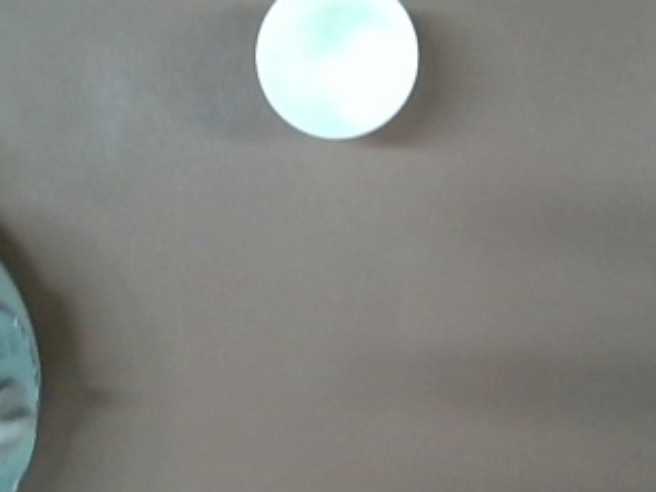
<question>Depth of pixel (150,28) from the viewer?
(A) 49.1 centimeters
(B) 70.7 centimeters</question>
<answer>A</answer>
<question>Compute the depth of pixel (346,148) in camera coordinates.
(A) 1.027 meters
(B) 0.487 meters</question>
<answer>B</answer>
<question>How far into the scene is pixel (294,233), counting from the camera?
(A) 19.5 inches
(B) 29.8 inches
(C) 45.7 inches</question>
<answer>A</answer>
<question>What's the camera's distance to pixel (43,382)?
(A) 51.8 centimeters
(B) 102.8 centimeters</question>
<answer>A</answer>
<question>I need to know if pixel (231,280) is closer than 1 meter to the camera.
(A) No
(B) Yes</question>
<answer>B</answer>
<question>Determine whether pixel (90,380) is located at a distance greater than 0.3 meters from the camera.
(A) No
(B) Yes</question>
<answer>B</answer>
